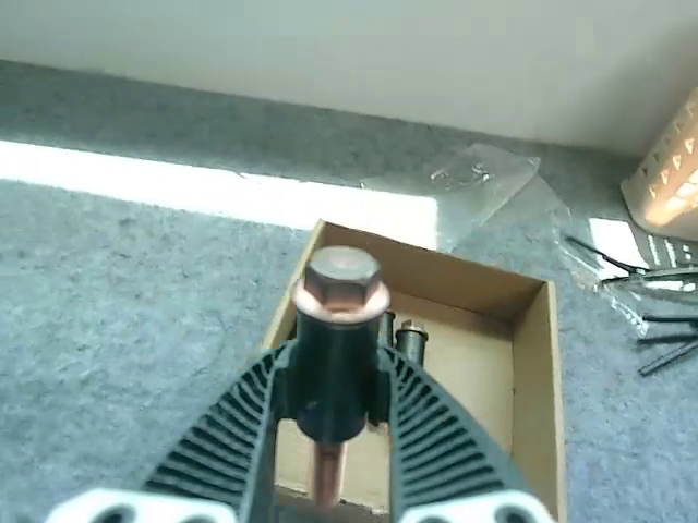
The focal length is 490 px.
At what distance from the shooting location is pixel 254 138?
0.43m

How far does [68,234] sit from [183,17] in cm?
21.4

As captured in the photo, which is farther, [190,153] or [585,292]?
[190,153]

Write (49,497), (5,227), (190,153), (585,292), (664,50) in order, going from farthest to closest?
(664,50)
(190,153)
(585,292)
(5,227)
(49,497)

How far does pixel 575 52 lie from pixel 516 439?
346 millimetres

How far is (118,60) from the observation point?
446 mm

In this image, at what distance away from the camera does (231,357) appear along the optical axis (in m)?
0.29

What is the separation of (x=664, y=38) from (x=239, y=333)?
43.7 cm

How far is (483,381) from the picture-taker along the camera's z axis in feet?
1.01

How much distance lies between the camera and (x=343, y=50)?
0.44m

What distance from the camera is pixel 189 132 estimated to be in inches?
16.50

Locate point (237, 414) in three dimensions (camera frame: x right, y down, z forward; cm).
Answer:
(-2.4, 3.0, 9.7)

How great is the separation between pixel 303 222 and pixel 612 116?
0.34 m

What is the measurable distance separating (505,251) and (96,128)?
0.35 metres

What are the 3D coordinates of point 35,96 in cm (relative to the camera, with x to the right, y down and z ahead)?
(-27.8, -14.1, 41.9)

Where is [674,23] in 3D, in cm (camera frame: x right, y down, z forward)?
(26.9, -20.6, 42.1)

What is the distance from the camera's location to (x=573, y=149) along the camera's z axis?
504mm

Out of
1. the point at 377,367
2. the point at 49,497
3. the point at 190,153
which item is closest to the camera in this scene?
the point at 377,367

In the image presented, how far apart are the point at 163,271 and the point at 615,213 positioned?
0.39 metres

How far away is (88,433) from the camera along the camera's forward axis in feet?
0.83

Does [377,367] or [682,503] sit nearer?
[377,367]

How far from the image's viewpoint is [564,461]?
0.23m

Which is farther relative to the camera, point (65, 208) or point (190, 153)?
point (190, 153)
